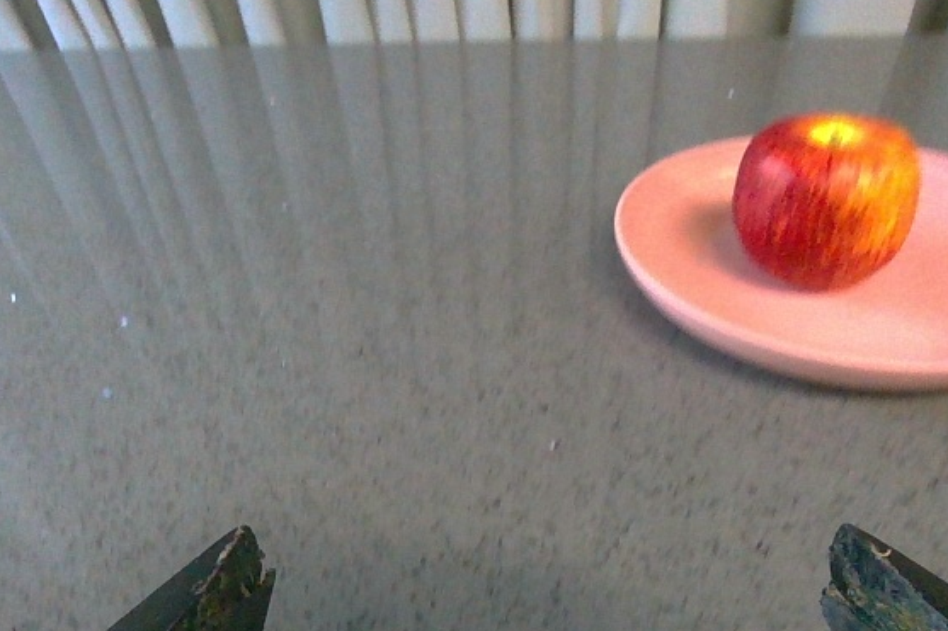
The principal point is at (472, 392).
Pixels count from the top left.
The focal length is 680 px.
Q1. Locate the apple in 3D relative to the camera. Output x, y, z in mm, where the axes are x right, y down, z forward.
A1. 137, -75, 262

